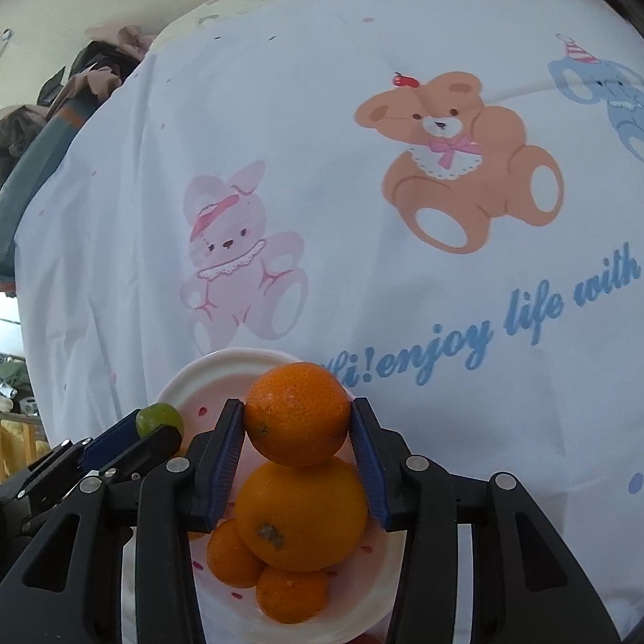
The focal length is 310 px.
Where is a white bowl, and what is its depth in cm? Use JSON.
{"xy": [363, 584], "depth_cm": 11.4}
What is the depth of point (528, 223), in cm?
10.9
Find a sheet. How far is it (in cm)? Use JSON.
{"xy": [449, 204], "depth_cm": 13.2}
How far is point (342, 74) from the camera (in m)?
0.18
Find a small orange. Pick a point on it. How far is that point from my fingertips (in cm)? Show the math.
Where the fingertips would meet: at (298, 413), depth ≈ 12.9 cm
Small orange: at (297, 410), depth ≈ 10.7 cm
Ahead = object depth − fingertip depth = 10.7 − 12.9 = -2.2 cm
Right of the fingertips ≈ 0.0 cm
Down from the fingertips ≈ -0.8 cm
Distance = √(ahead² + right² + down²) = √((-2.2)² + 0.0² + (-0.8)²) = 2.3 cm
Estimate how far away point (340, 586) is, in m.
0.12
